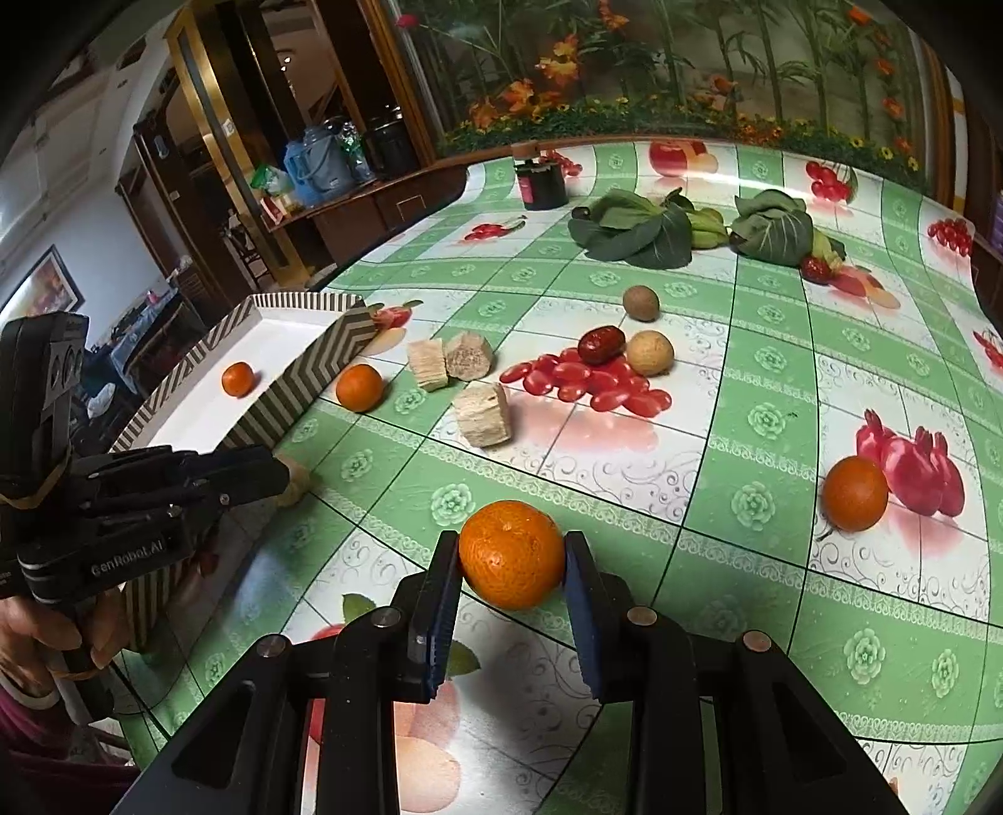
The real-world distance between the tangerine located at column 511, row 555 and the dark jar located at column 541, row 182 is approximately 0.440 m.
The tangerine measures 0.030 m across.
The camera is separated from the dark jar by 0.378 m.
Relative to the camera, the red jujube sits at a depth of 0.197 m.
